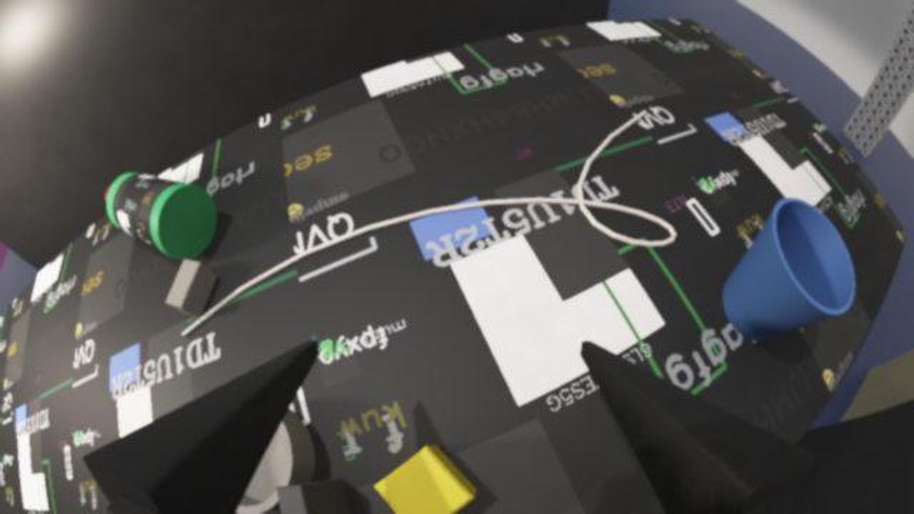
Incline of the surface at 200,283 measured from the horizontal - 89 degrees
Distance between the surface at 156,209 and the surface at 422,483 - 28 cm
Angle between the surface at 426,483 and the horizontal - 0 degrees
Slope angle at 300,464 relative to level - 88 degrees
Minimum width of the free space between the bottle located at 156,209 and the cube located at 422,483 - 24 cm
